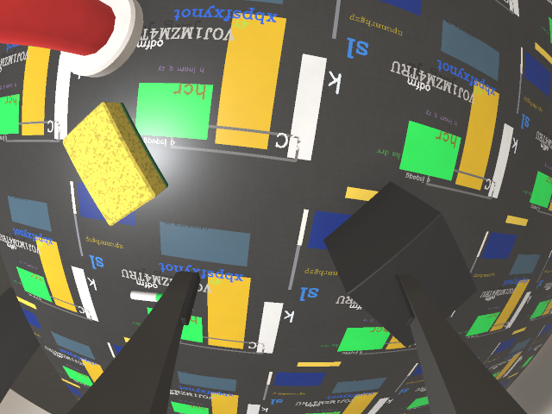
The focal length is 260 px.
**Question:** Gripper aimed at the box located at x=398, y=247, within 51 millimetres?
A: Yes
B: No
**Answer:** B

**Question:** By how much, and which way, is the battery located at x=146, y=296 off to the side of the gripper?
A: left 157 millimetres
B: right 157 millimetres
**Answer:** A

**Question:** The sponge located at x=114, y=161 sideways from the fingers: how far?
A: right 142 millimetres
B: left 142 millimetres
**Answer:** B

